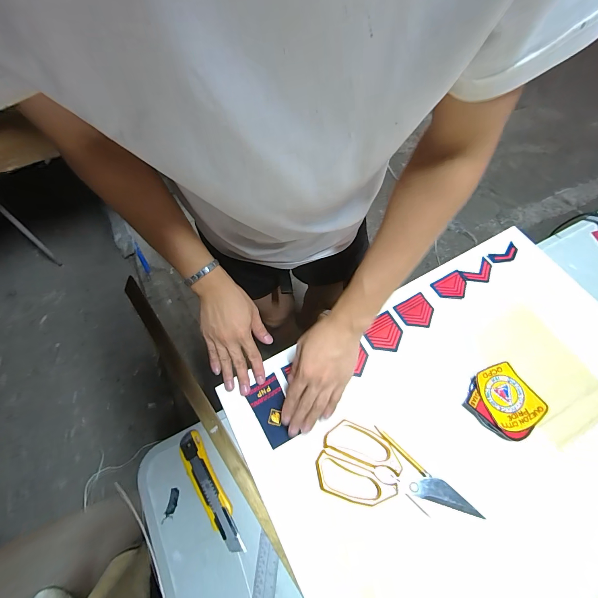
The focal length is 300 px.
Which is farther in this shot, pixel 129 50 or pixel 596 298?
pixel 596 298

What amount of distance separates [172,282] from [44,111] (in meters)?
1.149

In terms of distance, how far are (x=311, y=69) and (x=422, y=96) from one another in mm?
83

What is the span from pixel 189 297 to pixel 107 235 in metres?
0.540

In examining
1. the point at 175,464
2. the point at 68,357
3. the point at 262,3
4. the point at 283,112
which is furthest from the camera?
the point at 68,357

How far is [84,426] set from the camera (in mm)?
1165

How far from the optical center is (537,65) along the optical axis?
0.219 metres

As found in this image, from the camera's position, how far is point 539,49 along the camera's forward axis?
205mm

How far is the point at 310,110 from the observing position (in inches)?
8.83

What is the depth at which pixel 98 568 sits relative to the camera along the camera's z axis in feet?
1.897

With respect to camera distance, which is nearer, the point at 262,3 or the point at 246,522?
the point at 262,3

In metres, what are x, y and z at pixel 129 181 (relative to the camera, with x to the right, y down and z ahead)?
(-0.211, -0.146, 0.379)

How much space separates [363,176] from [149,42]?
194mm

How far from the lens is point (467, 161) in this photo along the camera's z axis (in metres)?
0.290

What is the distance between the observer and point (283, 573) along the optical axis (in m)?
0.401

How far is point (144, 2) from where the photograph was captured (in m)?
0.157

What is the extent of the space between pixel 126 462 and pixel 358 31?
4.445 ft

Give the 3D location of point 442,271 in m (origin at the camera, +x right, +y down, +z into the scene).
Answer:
(0.281, -0.055, 0.598)

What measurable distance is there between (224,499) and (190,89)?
474 millimetres

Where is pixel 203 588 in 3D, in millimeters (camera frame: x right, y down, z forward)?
(-123, 374, 393)

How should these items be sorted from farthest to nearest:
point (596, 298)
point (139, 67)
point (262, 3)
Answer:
1. point (596, 298)
2. point (139, 67)
3. point (262, 3)

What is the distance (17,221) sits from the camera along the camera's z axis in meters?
1.289
